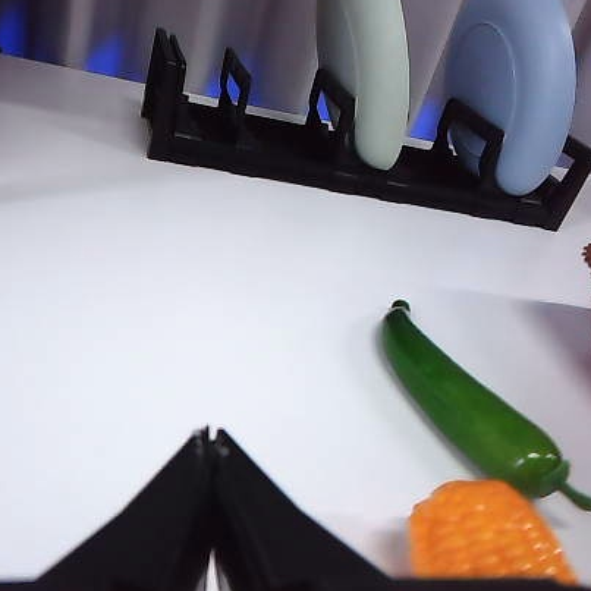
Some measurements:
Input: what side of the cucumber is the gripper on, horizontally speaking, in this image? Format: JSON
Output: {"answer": "left"}
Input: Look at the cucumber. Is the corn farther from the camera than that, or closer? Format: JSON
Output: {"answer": "closer"}
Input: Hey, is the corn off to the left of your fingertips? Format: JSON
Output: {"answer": false}
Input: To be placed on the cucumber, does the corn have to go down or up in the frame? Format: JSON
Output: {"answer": "up"}
